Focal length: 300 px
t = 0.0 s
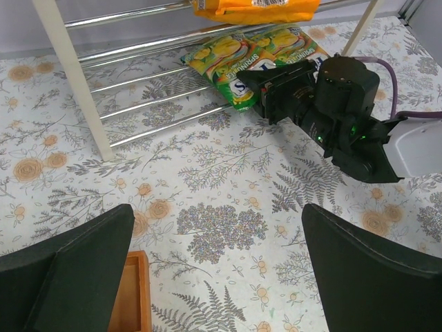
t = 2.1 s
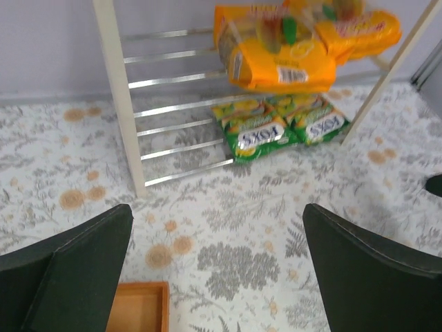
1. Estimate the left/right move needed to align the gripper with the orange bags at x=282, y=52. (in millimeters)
80 to the right
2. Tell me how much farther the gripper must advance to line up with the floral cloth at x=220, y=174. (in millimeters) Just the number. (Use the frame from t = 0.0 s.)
216
